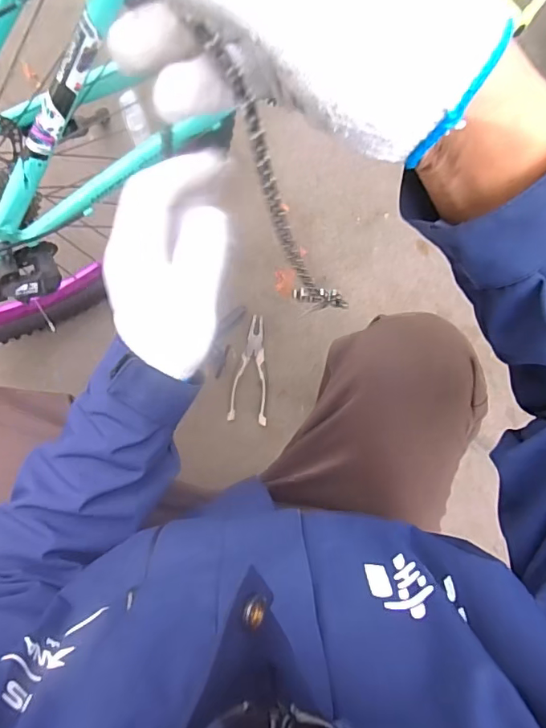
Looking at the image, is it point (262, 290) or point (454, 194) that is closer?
point (454, 194)

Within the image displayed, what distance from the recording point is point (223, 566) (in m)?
0.277

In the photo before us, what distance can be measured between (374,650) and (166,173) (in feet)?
0.982

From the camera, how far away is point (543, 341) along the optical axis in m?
0.229

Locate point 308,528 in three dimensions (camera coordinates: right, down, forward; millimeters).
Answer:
(23, 107, 315)

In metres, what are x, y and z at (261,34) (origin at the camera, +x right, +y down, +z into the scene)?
(-0.004, -0.109, 0.161)

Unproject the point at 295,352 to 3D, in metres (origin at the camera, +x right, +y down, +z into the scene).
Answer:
(0.043, -0.022, 0.902)

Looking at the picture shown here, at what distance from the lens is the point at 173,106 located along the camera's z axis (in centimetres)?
21.0

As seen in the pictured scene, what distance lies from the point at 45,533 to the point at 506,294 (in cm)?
33.9

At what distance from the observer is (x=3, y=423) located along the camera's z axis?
1.895 feet

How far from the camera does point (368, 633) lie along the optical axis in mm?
234

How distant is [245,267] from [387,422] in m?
0.491

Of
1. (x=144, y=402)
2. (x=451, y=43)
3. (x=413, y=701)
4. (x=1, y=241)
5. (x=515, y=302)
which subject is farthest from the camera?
(x=1, y=241)

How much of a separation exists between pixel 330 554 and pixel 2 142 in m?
0.568

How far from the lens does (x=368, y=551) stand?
28.6 centimetres

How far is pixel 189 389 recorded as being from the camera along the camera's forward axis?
35.8 centimetres

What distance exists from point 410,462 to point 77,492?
0.287m

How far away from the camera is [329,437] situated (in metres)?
0.453

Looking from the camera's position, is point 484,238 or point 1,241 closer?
point 484,238

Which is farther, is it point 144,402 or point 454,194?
point 144,402

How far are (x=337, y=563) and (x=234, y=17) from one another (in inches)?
10.35

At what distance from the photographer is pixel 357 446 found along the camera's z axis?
44.7 centimetres

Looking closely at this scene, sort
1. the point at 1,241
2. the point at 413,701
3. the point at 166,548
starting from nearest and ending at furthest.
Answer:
the point at 413,701, the point at 166,548, the point at 1,241
